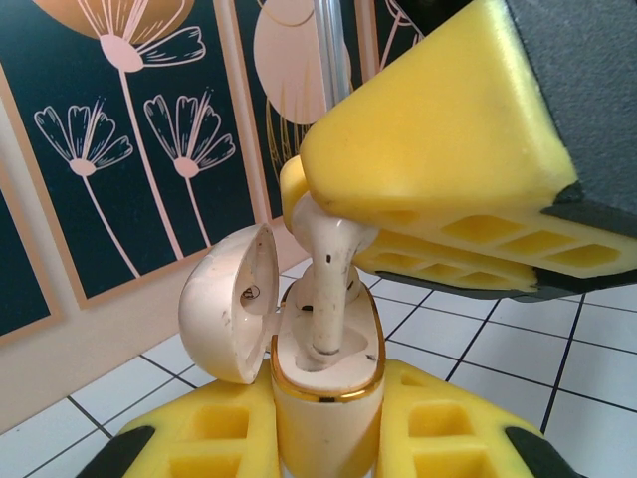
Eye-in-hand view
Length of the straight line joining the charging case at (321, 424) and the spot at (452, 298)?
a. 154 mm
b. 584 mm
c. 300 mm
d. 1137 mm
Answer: b
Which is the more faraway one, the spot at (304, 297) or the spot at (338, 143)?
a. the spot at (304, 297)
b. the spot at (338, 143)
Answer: a
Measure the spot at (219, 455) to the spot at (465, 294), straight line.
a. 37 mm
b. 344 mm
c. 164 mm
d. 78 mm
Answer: d
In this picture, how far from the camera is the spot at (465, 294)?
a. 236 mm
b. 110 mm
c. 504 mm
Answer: b
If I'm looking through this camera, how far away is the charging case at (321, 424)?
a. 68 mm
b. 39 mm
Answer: a
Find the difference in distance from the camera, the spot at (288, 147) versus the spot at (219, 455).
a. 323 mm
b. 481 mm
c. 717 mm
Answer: c
